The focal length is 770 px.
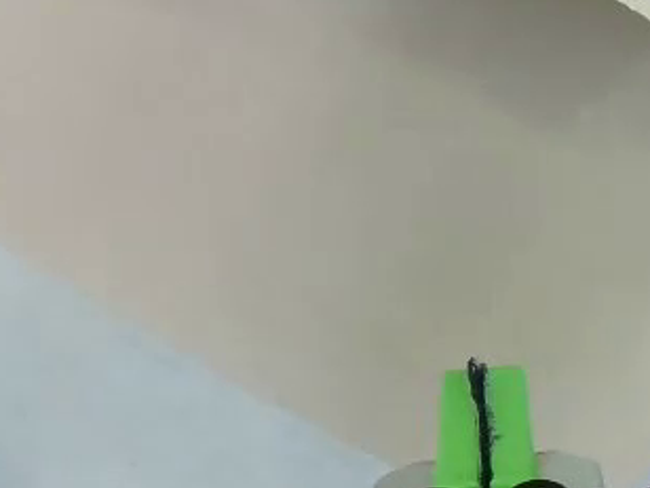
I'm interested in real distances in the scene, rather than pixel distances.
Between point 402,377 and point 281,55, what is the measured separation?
0.749 ft

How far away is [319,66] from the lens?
42.3 centimetres

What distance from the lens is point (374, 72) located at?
0.42 meters

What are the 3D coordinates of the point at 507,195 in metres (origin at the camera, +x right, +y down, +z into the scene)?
(0.106, -0.028, 0.435)

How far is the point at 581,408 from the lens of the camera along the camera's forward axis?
49.6 centimetres

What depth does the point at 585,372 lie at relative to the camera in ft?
1.58

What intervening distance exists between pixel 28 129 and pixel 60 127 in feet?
0.09

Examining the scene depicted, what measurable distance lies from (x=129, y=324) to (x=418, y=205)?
0.23m

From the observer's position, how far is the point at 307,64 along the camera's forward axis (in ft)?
1.39

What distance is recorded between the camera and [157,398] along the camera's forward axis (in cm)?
57.1

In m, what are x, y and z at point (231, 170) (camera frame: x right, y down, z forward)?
(-0.058, -0.045, 0.465)

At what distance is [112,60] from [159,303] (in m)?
0.17

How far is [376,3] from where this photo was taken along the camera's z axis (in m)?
0.40

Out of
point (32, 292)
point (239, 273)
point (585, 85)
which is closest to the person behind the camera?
point (585, 85)

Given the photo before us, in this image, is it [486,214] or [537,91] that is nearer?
[537,91]

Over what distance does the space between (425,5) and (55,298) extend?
13.40 inches

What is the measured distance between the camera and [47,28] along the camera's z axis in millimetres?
447

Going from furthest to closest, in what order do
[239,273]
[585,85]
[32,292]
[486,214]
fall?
[32,292] → [239,273] → [486,214] → [585,85]

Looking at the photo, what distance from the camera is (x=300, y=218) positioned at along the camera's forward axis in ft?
1.54

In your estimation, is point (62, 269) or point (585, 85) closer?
point (585, 85)

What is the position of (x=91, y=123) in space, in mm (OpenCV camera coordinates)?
(-150, -75, 471)

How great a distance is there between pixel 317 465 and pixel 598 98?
34.1 cm
